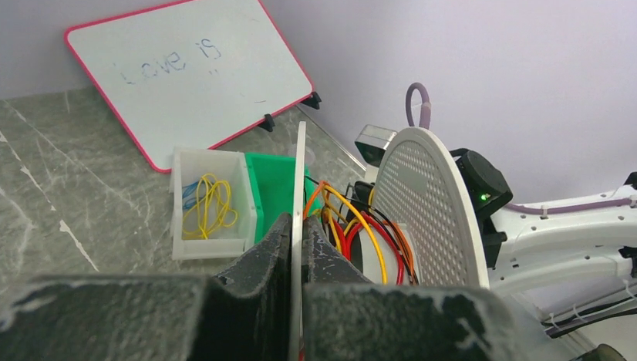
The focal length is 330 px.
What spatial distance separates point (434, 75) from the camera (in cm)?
72.9

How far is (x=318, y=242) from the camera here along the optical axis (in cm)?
10.7

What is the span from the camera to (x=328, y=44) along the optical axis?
86.1cm

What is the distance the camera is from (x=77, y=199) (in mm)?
501

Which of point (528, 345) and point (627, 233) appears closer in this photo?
point (627, 233)

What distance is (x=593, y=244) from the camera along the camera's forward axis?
40.3cm

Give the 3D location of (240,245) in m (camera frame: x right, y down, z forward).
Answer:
(-0.122, 0.102, 0.521)

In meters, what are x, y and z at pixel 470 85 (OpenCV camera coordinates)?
(0.316, -0.197, 0.690)

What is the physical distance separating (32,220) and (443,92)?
767mm

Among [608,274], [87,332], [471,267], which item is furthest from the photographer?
[608,274]

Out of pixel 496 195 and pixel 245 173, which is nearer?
pixel 496 195

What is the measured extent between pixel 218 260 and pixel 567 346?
77.5 cm

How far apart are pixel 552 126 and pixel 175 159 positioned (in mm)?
683

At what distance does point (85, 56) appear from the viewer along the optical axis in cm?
57.0

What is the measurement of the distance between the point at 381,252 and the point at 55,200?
53.1 centimetres

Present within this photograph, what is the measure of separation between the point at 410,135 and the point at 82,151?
0.590 meters

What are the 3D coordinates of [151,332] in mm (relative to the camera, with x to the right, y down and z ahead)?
(-16, 14, 31)

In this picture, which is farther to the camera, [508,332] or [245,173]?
[245,173]

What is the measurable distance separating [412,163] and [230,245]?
398mm

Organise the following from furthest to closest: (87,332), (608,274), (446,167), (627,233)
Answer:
(608,274) → (627,233) → (446,167) → (87,332)

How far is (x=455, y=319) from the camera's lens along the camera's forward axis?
0.032 meters

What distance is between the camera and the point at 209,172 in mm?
597

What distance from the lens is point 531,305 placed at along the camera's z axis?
29.97 inches
